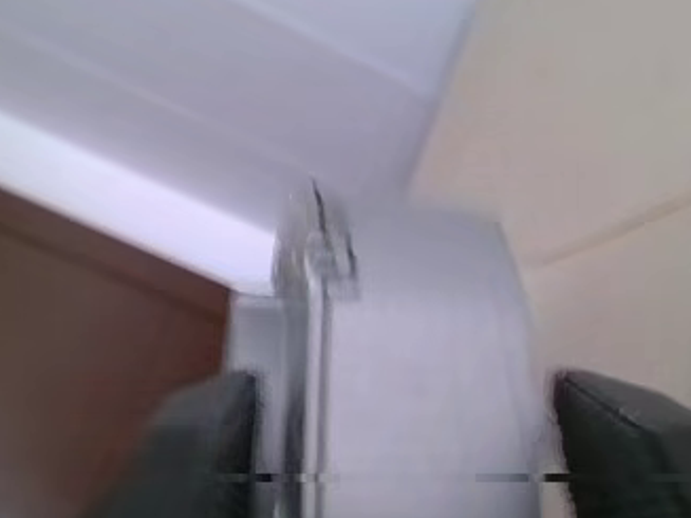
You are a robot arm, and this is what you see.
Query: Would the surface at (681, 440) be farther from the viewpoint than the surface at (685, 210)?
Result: No.
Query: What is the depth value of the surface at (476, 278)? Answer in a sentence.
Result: The surface at (476, 278) sits 104 mm from the camera.
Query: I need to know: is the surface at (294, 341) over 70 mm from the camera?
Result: Yes.
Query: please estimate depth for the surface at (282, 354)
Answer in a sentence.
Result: Judging by eye, the surface at (282, 354) is 99 mm from the camera.
